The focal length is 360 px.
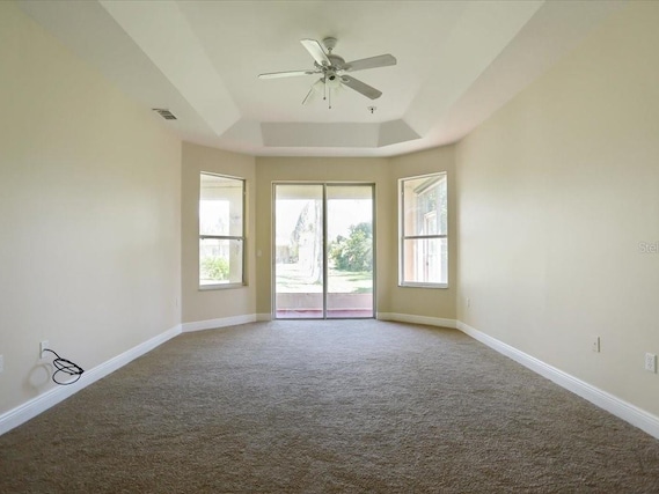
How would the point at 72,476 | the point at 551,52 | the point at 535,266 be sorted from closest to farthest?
the point at 72,476, the point at 551,52, the point at 535,266

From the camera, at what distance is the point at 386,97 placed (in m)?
4.22

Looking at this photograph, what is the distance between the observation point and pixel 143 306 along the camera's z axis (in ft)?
12.7

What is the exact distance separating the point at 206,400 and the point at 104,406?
2.24ft

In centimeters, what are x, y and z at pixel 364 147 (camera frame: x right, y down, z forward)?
(49, -142, 518)

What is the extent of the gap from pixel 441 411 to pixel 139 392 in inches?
87.1

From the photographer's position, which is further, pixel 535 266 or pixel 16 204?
pixel 535 266

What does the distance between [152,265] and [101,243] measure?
0.96 metres

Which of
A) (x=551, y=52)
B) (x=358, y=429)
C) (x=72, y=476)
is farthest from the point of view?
(x=551, y=52)

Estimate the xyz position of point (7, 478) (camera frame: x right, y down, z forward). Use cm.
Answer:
(-152, 109, 169)

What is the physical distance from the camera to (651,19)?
2.10m

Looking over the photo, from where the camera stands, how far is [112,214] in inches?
129

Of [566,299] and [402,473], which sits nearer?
[402,473]

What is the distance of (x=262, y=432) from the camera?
83.8 inches

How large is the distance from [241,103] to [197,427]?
3.54m

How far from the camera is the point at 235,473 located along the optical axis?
5.68ft

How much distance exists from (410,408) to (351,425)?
0.47 meters

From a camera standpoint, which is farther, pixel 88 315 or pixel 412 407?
pixel 88 315

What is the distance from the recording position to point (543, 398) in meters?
2.63

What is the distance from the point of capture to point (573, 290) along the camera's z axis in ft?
9.05

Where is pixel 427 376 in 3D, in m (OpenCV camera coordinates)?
(0.84, 1.11, 3.09)

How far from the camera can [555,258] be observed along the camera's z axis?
2.97 meters

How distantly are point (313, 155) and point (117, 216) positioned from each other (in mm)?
3003
